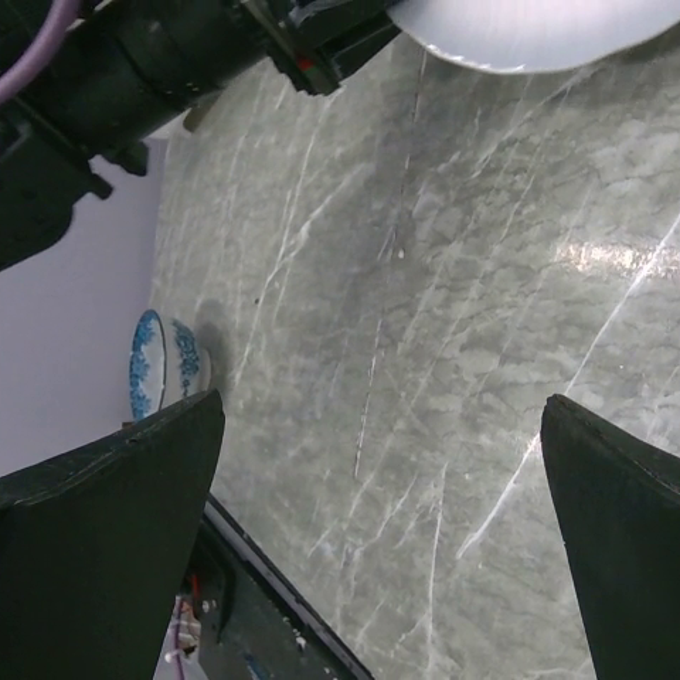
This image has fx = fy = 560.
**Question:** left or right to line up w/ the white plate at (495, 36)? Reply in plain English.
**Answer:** Right, judging by the image.

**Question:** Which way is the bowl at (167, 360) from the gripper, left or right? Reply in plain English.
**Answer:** Left, no doubt.

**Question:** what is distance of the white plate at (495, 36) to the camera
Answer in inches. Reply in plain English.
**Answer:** Roughly 8.9 inches.

